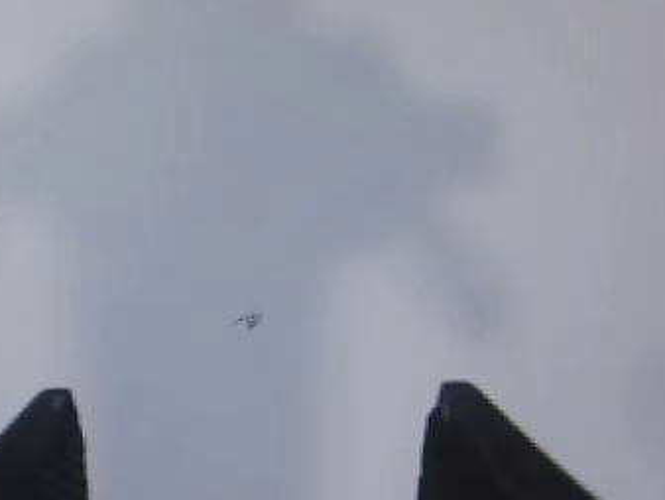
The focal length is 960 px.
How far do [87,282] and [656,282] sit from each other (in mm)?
173

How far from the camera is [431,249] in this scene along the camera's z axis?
0.298 m

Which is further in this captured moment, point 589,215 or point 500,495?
point 589,215

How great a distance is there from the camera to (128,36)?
0.292 m

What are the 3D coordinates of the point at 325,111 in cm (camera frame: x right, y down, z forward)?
(-0.2, -4.3, 29.7)

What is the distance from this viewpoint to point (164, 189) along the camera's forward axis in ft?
0.956

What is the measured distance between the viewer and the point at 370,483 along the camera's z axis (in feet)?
0.964

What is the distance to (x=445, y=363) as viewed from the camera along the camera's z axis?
297 millimetres

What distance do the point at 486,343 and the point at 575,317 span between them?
0.092 feet

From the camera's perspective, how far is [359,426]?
294 mm

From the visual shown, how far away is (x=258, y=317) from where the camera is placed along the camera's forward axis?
292 millimetres

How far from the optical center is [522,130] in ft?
0.991

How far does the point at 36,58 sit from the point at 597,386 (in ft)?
0.648

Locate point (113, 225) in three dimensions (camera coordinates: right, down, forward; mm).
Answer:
(-67, -7, 290)

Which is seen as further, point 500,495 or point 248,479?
point 248,479

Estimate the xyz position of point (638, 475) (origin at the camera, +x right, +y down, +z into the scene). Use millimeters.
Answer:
(91, 67, 301)

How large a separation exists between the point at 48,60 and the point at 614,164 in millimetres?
177

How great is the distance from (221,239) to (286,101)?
4.7 cm

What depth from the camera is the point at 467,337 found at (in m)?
0.298

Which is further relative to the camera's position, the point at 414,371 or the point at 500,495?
the point at 414,371

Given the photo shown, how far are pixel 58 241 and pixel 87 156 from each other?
0.027 meters
